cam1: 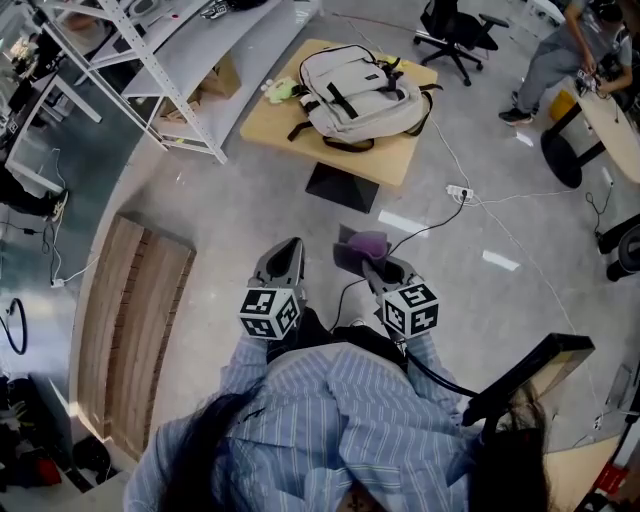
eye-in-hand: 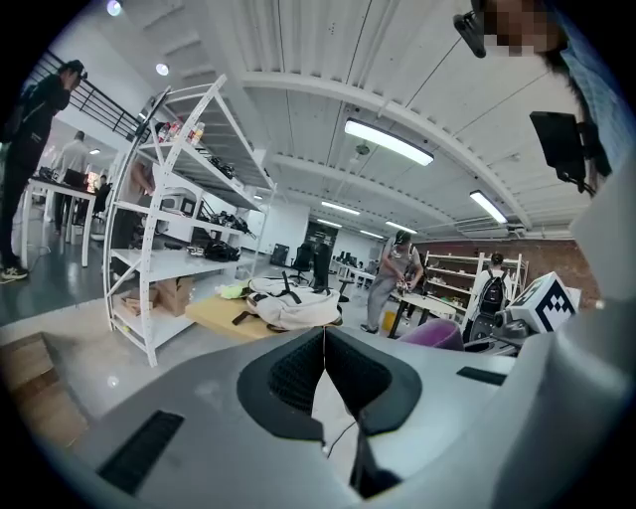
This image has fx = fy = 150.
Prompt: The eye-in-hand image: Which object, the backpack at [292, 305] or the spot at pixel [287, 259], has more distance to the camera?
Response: the spot at pixel [287, 259]

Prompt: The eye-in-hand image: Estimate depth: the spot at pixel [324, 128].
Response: 197 cm

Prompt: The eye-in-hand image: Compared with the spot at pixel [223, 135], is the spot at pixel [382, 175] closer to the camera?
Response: no

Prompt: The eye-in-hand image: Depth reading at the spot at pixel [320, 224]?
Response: 558 cm

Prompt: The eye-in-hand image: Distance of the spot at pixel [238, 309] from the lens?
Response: 54 cm

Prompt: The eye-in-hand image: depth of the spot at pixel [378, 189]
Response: 315 cm

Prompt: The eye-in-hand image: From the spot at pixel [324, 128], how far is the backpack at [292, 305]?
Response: 261 cm

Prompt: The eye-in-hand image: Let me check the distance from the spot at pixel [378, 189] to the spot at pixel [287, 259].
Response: 397 cm

